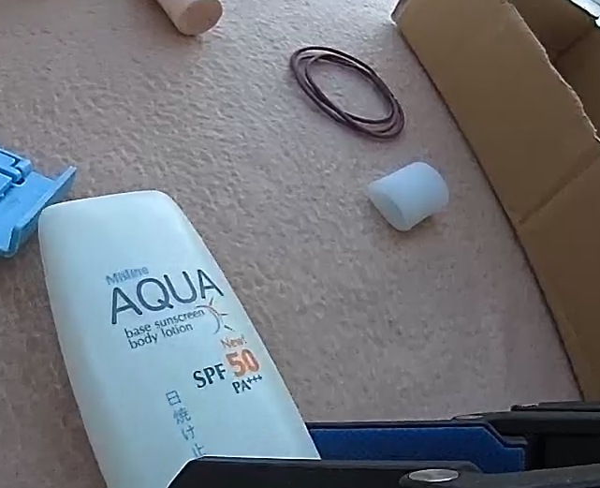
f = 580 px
Tell me the distance from the camera to point x=417, y=194. Use a full sentence.
The range from the camera to point x=417, y=194 is 22.1 cm.
Depth of point x=452, y=363 from the viewer? Use a full sentence.
From the look of it, point x=452, y=363 is 19.9 cm from the camera.
What's the length of the vector from point x=275, y=302 to point x=417, y=194? Use a full sentence.
The real-world distance between point x=275, y=302 and point x=417, y=194 is approximately 7.9 cm.
Along the viewing direction, how far away is point x=100, y=65? Use a full sentence.
Point x=100, y=65 is at a depth of 20.2 cm.
Guess how far point x=339, y=336 is from the lens. Use a full sentence.
From where the picture was taken, point x=339, y=336 is about 18.1 cm away.
